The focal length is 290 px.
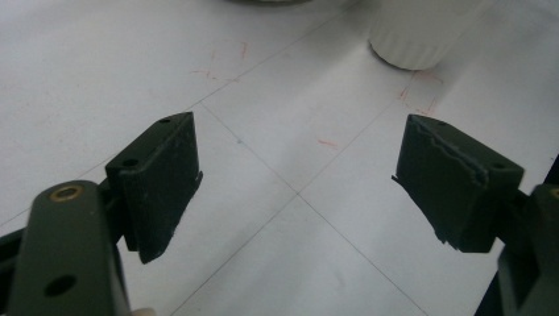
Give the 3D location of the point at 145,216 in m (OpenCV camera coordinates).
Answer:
(-0.036, 0.016, 0.077)

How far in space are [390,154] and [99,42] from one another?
8.89 inches

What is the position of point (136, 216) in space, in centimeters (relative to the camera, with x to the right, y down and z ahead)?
(-3.9, 1.6, 7.7)

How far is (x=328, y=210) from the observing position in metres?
0.17

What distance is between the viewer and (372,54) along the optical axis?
0.24m

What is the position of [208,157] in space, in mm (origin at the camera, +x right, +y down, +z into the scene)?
(-43, -1, 174)

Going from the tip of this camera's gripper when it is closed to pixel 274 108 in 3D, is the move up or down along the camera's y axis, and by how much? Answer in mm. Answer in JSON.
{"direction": "up", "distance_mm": 30}

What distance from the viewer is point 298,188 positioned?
170 mm

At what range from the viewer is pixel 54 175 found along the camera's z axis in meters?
0.16

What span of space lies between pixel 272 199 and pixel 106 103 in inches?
4.97

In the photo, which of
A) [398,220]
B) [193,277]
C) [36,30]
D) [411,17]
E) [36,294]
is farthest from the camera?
[36,30]

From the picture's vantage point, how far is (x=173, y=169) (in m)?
0.09

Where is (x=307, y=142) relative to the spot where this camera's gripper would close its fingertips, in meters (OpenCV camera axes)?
(0.014, -0.005, 0.079)

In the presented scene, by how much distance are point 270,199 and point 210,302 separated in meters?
0.06

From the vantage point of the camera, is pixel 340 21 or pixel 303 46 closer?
pixel 303 46

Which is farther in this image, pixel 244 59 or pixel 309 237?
pixel 244 59

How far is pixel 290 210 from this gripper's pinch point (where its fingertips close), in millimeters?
65

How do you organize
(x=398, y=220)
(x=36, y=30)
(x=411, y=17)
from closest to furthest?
(x=398, y=220), (x=411, y=17), (x=36, y=30)

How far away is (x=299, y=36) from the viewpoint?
0.782ft

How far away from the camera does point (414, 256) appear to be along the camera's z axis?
15.6cm

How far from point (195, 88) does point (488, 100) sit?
22.2 cm

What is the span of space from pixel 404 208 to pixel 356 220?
31 mm

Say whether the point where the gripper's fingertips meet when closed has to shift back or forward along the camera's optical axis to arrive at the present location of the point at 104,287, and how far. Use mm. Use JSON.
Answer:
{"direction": "back", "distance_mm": 58}

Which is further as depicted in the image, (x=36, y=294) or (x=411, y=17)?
(x=411, y=17)

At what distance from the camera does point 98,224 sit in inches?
2.47

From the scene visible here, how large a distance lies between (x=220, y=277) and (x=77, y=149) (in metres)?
0.11

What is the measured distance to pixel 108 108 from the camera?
0.18 metres
